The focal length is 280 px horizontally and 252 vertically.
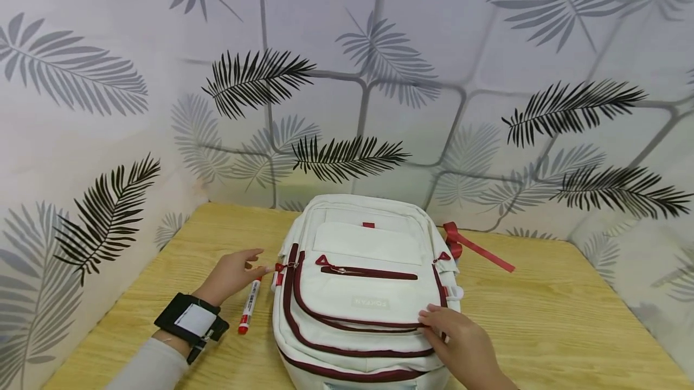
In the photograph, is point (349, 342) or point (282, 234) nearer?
point (349, 342)

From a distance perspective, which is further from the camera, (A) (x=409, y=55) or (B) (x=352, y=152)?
(B) (x=352, y=152)

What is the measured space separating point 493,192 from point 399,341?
44.8 centimetres

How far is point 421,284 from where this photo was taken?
46.8 cm

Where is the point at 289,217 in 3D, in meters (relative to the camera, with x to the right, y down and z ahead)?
(-0.147, 0.064, 0.739)

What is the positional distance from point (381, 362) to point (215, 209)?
0.577 meters

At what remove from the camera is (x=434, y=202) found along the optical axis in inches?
28.04

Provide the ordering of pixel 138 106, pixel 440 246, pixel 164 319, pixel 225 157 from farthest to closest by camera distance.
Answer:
pixel 225 157
pixel 440 246
pixel 138 106
pixel 164 319

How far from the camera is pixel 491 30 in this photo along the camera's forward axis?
46.1 cm

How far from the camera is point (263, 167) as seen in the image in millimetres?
676

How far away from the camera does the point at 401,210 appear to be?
678 mm

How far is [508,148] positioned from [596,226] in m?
0.353

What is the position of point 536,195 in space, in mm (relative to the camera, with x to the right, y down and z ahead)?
(440, -1, 646)

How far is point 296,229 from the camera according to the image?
590mm

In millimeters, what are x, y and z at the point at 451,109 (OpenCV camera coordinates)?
(210, -189, 554)

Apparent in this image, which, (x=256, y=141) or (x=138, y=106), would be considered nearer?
(x=138, y=106)

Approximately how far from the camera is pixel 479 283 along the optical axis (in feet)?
1.995

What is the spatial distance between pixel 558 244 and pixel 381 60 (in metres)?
0.694

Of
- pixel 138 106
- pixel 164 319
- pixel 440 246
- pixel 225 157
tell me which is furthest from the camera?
pixel 225 157

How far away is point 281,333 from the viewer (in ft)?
1.361

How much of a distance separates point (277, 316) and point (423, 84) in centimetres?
51.7

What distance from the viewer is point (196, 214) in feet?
2.371

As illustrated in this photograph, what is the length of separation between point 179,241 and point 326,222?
34.7 centimetres
